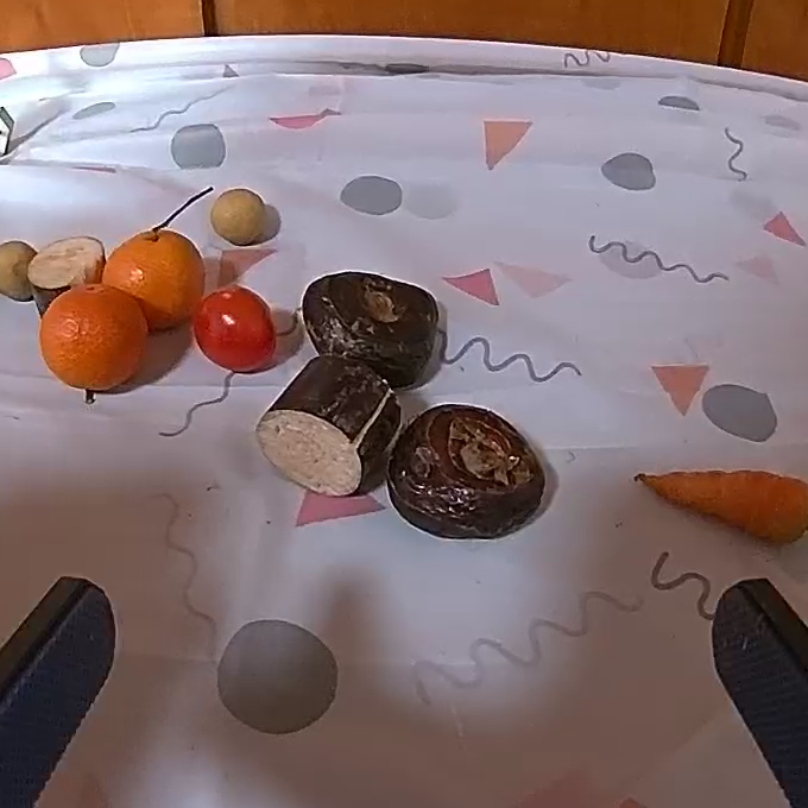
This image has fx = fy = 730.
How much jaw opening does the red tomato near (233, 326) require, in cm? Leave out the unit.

2.8

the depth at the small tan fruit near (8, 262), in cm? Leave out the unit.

27.0

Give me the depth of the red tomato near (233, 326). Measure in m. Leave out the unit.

0.247

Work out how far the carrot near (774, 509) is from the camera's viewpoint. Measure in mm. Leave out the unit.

198

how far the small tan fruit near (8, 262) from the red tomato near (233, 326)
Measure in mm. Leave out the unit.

112

